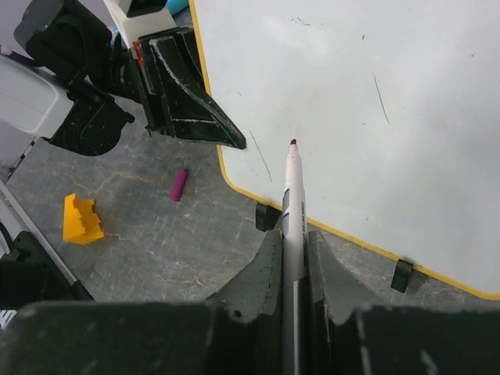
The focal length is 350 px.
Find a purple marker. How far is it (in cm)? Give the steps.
Pixel: (176, 192)
Opposite edges: (173, 199), (185, 169)
Size in the image = √((185 − 173)² + (199 − 169)²) = 32 px
True size ≈ 4.2 cm
Depth = focal length × true size ÷ size in the image = 350 × 4.2 ÷ 32 = 45.9 cm
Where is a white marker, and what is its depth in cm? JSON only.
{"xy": [294, 221], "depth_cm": 13.6}
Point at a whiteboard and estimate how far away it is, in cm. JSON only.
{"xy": [434, 96], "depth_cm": 23.3}
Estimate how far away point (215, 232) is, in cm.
41.6
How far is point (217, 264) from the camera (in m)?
0.402
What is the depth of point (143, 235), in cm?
45.5
